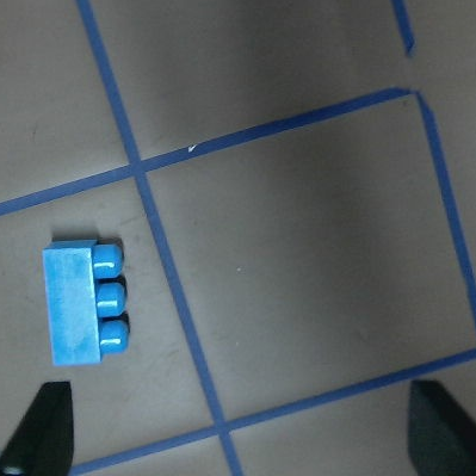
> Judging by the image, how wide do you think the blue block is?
For the blue block, the width is 5.9 cm.
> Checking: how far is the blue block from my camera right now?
The distance from the camera to the blue block is 43.0 cm.
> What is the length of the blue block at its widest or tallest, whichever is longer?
At full length, the blue block measures close to 9.7 cm.
